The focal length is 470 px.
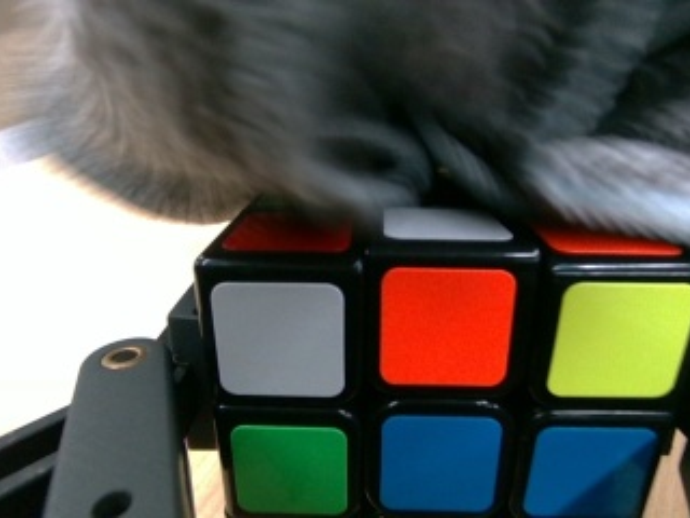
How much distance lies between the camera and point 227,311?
6.5cm

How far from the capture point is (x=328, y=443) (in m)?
0.071

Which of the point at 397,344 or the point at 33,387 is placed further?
the point at 33,387

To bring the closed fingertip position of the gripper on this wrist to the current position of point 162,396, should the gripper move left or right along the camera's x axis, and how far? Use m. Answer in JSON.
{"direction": "left", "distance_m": 0.039}

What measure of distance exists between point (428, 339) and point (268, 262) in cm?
2.4

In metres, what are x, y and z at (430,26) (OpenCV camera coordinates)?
(0.013, -0.034, 0.069)

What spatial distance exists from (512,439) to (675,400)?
2.4 cm

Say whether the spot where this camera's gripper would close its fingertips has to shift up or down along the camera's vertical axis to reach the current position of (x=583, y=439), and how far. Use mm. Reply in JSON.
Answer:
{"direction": "down", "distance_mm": 19}

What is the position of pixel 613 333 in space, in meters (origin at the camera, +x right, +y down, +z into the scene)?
(0.036, 0.010, 0.061)

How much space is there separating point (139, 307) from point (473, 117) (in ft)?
0.837

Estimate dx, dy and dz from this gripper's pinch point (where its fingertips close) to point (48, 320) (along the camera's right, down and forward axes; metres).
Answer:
(-0.188, 0.029, 0.167)

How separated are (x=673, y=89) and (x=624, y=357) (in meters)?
0.051

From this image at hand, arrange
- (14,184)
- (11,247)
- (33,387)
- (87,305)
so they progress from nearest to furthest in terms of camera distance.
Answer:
(33,387) < (87,305) < (11,247) < (14,184)

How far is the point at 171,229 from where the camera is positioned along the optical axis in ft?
1.113

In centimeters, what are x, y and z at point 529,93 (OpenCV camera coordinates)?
(2.7, -2.4, 6.8)

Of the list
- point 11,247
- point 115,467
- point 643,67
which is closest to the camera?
point 115,467

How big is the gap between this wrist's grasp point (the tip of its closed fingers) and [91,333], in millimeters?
223

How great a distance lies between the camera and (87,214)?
1.206 ft

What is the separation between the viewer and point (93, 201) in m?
0.382

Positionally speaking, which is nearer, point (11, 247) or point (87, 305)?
point (87, 305)

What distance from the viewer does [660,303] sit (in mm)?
60

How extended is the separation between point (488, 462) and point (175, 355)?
0.174ft

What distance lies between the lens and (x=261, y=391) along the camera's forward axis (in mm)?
69

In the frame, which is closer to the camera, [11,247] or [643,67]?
[643,67]

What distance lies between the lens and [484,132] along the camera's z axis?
0.250 ft

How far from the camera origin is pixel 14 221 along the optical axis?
0.370 meters
